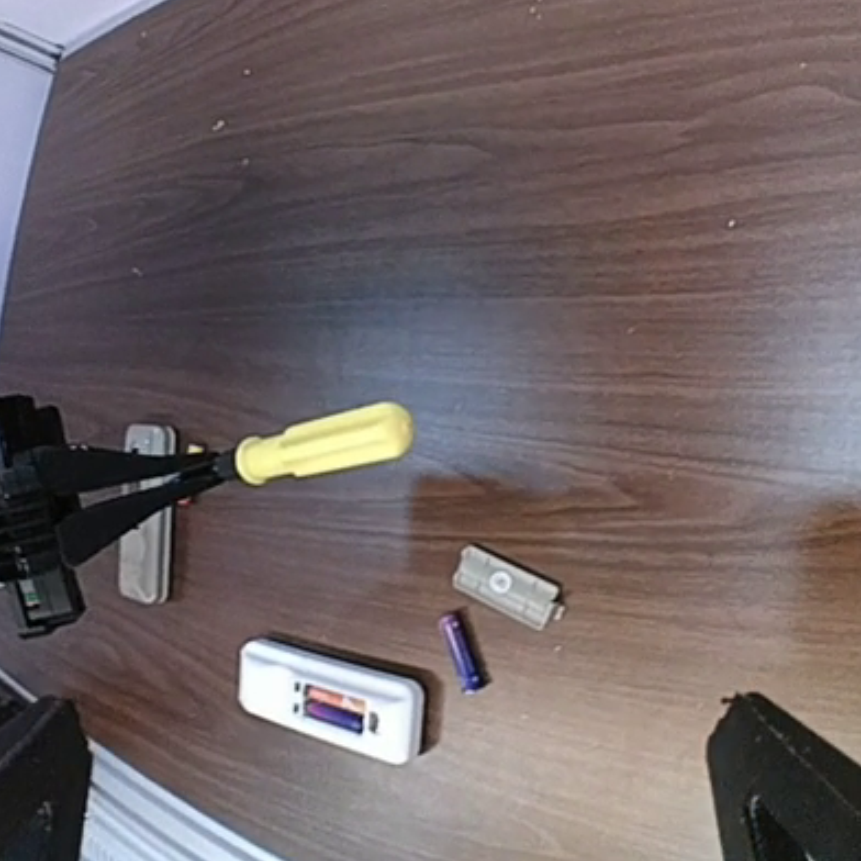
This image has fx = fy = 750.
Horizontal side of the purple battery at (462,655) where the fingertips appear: left
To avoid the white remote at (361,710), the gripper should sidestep right.
